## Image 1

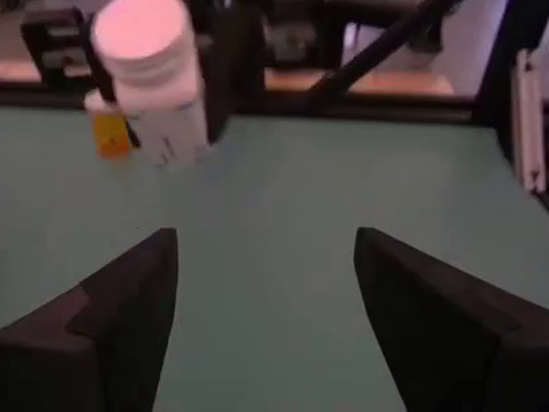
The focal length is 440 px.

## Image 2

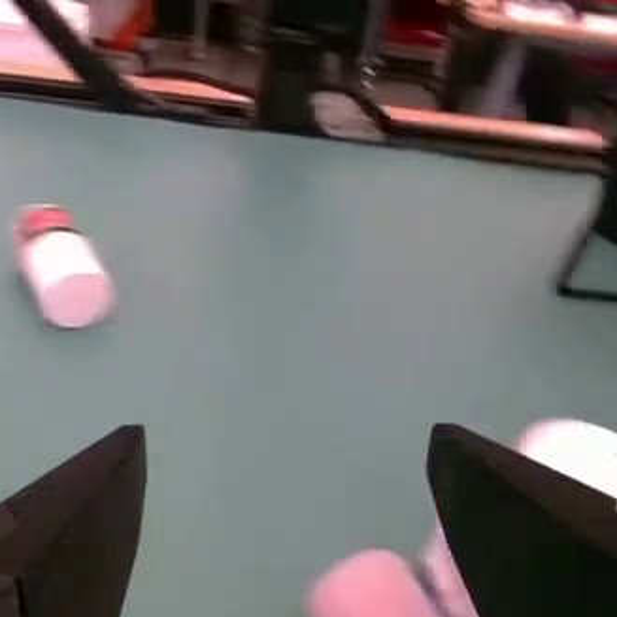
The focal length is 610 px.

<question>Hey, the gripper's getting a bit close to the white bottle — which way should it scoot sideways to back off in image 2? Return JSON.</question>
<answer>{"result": "right"}</answer>
